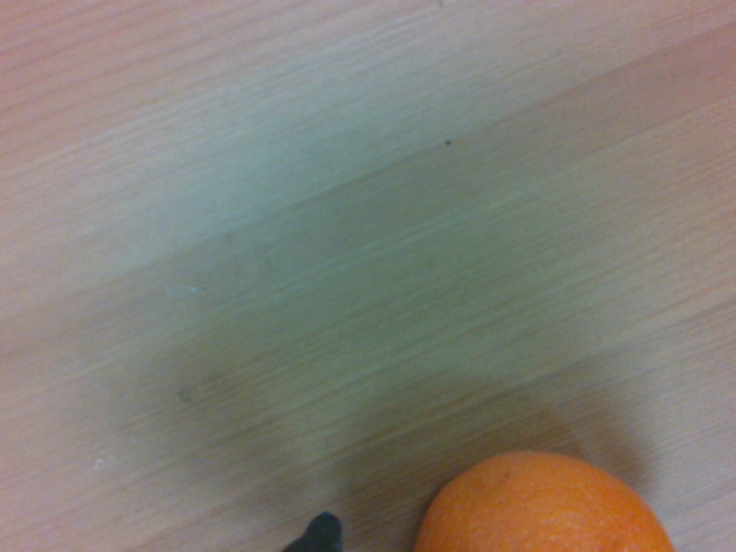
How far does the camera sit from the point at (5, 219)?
~0.160 m
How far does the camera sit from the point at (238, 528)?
~0.168 m
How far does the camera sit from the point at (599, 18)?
~0.170 m
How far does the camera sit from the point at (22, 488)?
~0.164 m
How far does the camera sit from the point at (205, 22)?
~0.161 m
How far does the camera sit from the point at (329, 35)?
~0.164 m
